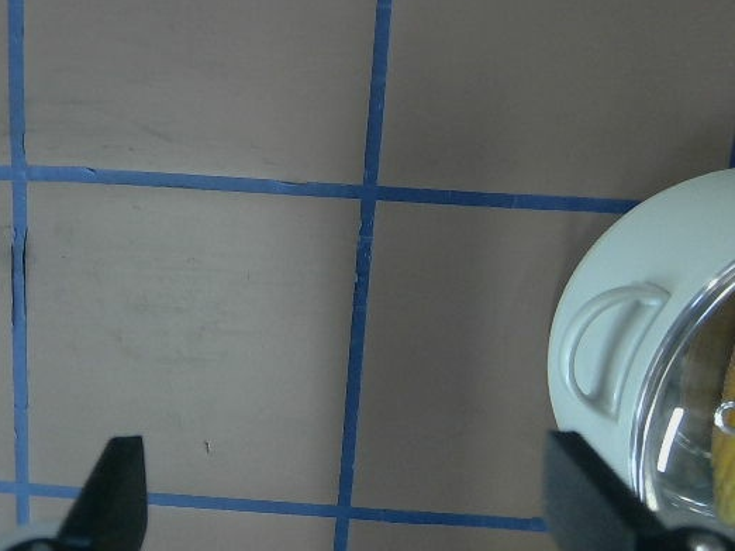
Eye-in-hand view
How far ahead of your fingertips is the lid located at (701, 446), counting only the way the gripper faces?
[A] 416 mm
[B] 206 mm
[B]
Please say if the lid located at (701, 446) is on the left or right of the tool.
[A] left
[B] right
[B]
